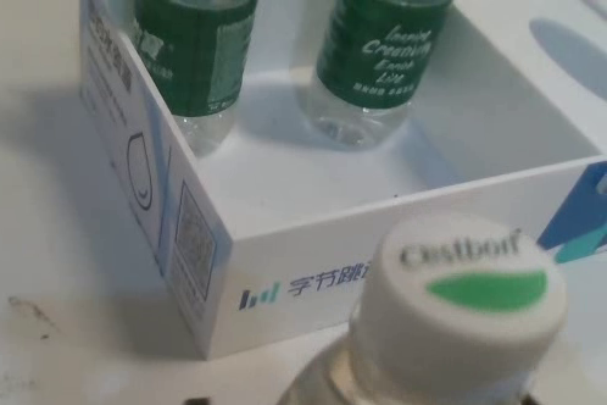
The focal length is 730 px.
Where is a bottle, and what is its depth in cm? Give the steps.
Position in the image: (378, 48)
Opposite edges: (324, 44), (420, 80)
Size in the image = √((420 - 324)² + (80 - 44)²) = 103 px
True size ≈ 5.6 cm
Distance = focal length · true size / size in the image = 730 · 5.6 / 103 = 39.7 cm
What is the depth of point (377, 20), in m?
0.37
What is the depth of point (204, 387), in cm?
31.9
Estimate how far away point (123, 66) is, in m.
0.34
